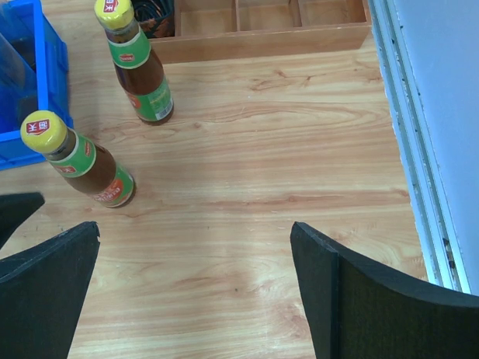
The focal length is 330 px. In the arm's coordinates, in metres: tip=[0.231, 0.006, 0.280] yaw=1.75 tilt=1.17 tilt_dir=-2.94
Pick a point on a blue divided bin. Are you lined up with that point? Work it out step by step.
Blue divided bin: pixel (47, 93)
Going straight down, the gripper lands at: (214, 267)
Gap right in the image ≈ -0.192 m
Gap up in the image ≈ 0.194 m
Image right, in the arm's axes = (cos(yaw), sin(yaw)) = (cos(1.75), sin(1.75)) = (-0.178, 0.984)
Image up, in the arm's axes = (-sin(yaw), cos(yaw)) = (-0.984, -0.178)
Move = gap right × image right + gap up × image up = -0.192 × (-0.178, 0.984) + 0.194 × (-0.984, -0.178) = (-0.157, -0.223) m
Target = tip + move = (0.231, 0.006) + (-0.157, -0.223) = (0.074, -0.217) m
Length of the move = √((-0.157)² + (-0.223)²) = 0.273 m
Lined up (within 0.02 m)? 0.273 ≥ 0.02, so no
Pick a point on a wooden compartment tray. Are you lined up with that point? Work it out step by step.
Wooden compartment tray: pixel (269, 35)
Going straight down, the gripper lands at: (214, 267)
Gap right in the image ≈ 0.077 m
Gap up in the image ≈ 0.294 m
Image right, in the arm's axes = (cos(yaw), sin(yaw)) = (cos(1.75), sin(1.75)) = (-0.178, 0.984)
Image up, in the arm's axes = (-sin(yaw), cos(yaw)) = (-0.984, -0.178)
Move = gap right × image right + gap up × image up = 0.077 × (-0.178, 0.984) + 0.294 × (-0.984, -0.178) = (-0.303, 0.023) m
Target = tip + move = (0.231, 0.006) + (-0.303, 0.023) = (-0.072, 0.029) m
Length of the move = √((-0.303)² + 0.023²) = 0.304 m
Lined up (within 0.02 m)? 0.304 ≥ 0.02, so no
